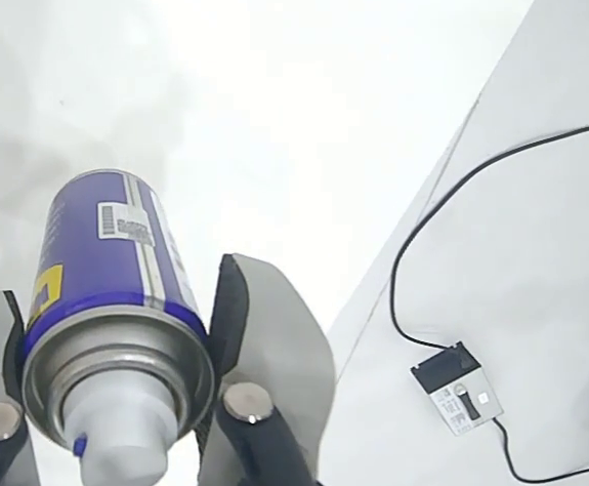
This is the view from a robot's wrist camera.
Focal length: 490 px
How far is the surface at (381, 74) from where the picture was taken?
8.1 inches

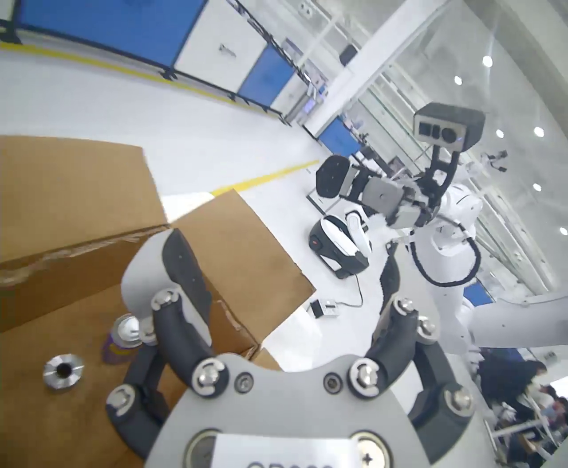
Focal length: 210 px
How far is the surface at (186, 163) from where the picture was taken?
65.4 inches

